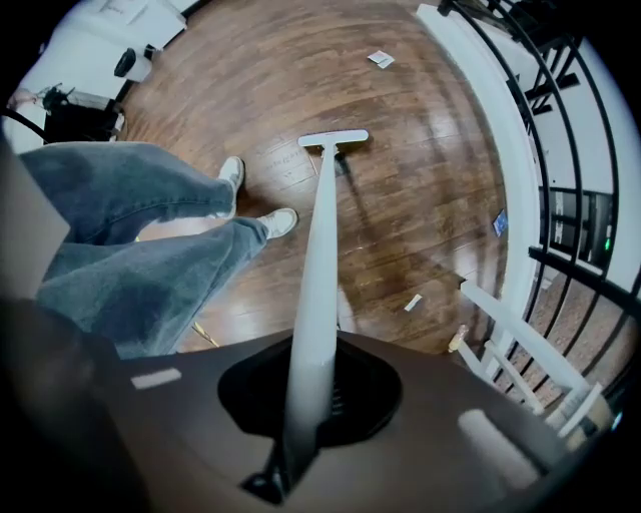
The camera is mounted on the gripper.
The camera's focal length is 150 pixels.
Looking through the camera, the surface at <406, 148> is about 48 cm away.
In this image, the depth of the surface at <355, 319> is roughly 74 cm.
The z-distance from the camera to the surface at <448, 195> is 51 cm.
